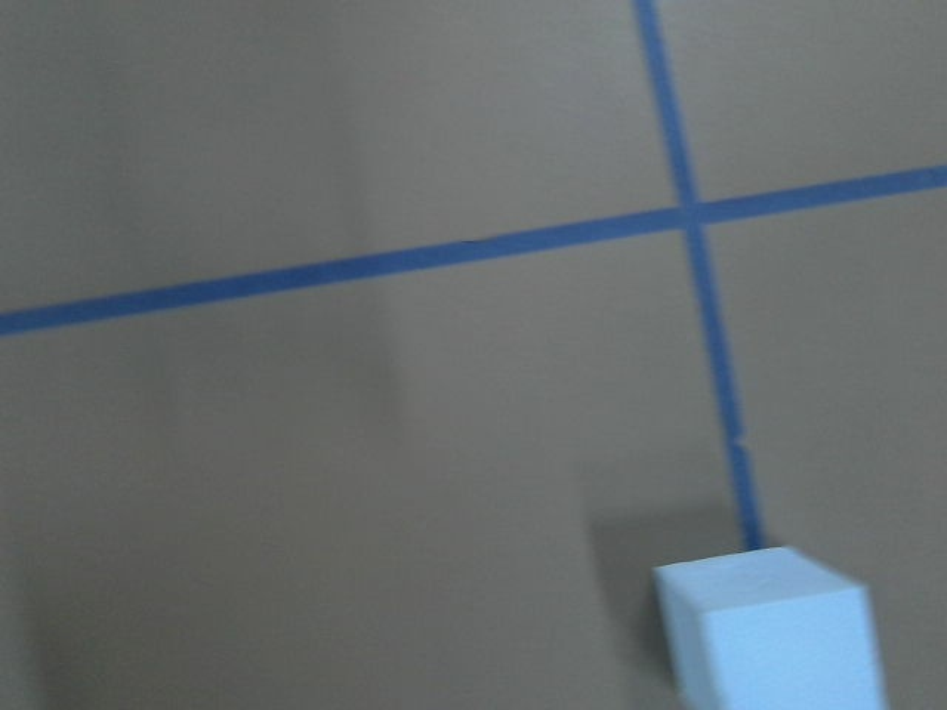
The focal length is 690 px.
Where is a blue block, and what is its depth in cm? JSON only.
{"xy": [771, 632], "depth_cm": 24.8}
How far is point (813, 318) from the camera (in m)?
0.31
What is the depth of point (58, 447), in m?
0.31
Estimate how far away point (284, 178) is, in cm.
30.9
